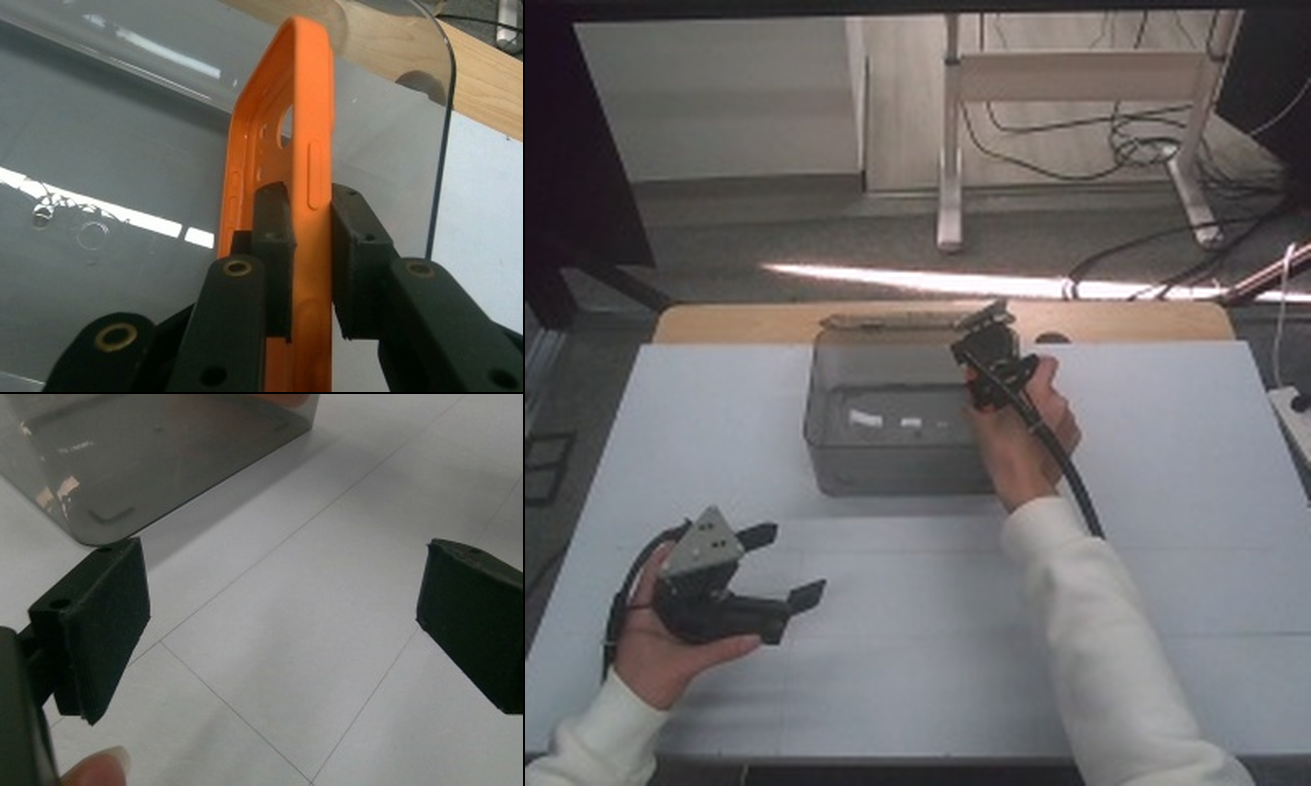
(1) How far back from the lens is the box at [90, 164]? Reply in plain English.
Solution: Estimated at 16.3 cm.
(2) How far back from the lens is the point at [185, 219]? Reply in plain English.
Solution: Estimated at 16.6 cm.
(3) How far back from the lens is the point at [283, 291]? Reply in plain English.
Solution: Estimated at 7.8 cm.
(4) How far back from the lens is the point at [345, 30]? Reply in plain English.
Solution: Estimated at 23.9 cm.
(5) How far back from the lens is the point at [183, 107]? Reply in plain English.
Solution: Estimated at 18.2 cm.
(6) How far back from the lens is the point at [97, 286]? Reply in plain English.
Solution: Estimated at 15.0 cm.
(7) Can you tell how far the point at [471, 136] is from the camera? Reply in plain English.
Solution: Maybe 22.6 cm.
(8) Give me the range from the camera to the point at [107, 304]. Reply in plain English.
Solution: It's 14.9 cm away.
